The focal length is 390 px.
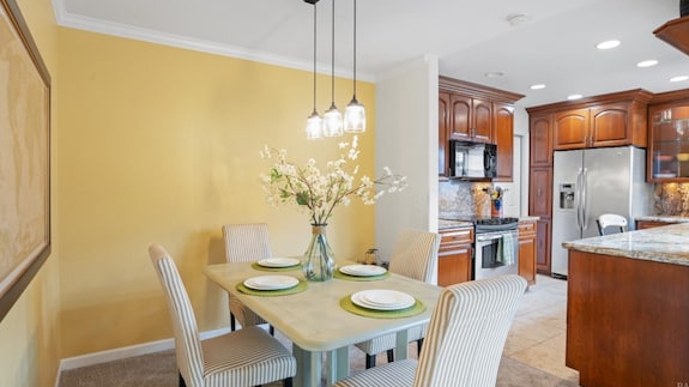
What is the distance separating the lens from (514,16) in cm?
254

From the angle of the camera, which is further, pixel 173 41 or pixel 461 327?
pixel 173 41

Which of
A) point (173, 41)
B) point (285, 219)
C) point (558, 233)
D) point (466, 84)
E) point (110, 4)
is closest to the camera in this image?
point (110, 4)

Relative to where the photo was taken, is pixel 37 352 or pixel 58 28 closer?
pixel 37 352

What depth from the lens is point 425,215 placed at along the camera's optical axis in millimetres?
3508

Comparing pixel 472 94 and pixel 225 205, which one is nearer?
pixel 225 205

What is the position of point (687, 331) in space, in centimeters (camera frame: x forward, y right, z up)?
(203, 175, -70)

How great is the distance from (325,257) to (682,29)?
2.13 meters

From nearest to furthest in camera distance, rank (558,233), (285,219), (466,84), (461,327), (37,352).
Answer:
(461,327)
(37,352)
(285,219)
(466,84)
(558,233)

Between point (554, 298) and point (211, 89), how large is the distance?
4.11m

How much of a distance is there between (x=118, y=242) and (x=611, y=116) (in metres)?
5.54

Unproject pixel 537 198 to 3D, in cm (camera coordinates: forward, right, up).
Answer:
(555, 272, -7)

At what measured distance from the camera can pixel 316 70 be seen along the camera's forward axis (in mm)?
3623

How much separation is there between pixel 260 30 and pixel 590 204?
14.7 ft

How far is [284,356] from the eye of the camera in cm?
188

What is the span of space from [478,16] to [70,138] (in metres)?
2.86

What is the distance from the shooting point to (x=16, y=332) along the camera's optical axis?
1.34 meters

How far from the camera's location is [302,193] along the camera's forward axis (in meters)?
2.06

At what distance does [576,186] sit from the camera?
510 cm

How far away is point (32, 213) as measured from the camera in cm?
155

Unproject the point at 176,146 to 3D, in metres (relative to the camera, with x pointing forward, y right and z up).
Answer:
(2.97, -1.30, 0.36)

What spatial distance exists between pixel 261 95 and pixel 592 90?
3.86 meters

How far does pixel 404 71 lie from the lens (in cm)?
365
